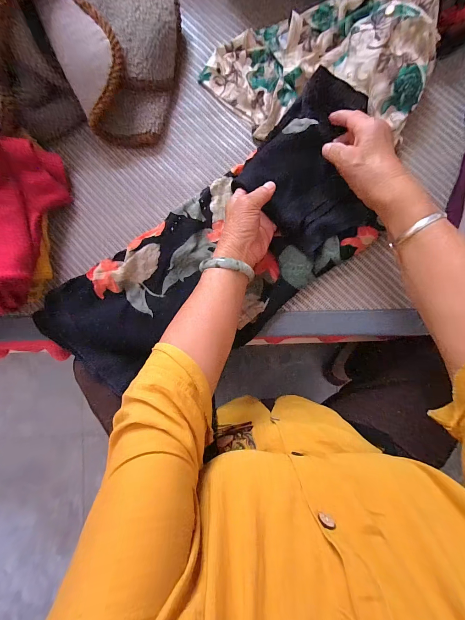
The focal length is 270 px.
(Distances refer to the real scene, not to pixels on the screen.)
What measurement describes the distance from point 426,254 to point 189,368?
265mm

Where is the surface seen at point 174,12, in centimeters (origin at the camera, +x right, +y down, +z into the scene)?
(-8.3, -42.1, 38.5)

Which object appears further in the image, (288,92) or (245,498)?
(288,92)

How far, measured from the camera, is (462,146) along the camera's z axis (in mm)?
406

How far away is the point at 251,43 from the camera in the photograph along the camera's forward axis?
16.16 inches

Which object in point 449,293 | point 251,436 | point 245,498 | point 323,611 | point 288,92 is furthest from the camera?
point 288,92

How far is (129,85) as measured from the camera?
1.264ft

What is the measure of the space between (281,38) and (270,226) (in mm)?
265

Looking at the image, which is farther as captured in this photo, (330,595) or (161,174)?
(161,174)

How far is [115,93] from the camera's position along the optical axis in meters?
0.381

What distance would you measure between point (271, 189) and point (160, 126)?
209 mm

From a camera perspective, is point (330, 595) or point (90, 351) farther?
point (90, 351)

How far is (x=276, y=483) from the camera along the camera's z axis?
238 millimetres

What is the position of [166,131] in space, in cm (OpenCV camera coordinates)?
(-10.4, -28.1, 42.9)

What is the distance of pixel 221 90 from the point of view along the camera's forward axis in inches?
16.48

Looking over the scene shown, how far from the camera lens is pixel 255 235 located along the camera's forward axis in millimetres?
347

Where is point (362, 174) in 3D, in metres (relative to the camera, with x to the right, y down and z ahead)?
(0.146, -0.154, 0.307)

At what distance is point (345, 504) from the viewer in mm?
219

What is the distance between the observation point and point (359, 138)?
0.314m

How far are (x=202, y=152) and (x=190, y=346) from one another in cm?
32.0

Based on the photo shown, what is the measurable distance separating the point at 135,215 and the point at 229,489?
39.1 cm

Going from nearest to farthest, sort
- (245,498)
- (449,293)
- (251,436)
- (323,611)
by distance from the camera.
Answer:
(323,611) < (245,498) < (449,293) < (251,436)

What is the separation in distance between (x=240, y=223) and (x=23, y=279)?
31.5 centimetres
